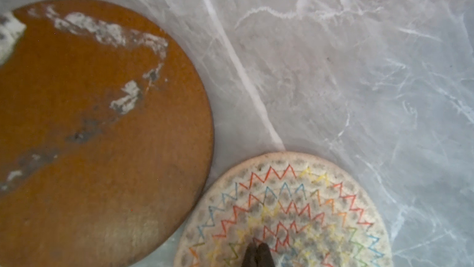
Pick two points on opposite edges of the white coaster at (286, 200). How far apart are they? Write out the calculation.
True size: about 10.2 cm
Edges: (181, 238), (388, 238)
Size in the image = 388 - 181 = 207 px
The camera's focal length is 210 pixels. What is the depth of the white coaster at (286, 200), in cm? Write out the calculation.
Depth = focal length * true size / size in the image = 210 * 10.2 / 207 = 10.3 cm
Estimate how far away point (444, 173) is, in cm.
11.9
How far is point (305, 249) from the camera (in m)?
0.099
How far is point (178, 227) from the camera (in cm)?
9.2
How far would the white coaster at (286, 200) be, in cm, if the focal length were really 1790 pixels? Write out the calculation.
Depth = focal length * true size / size in the image = 1790 * 10.2 / 207 = 88.2 cm
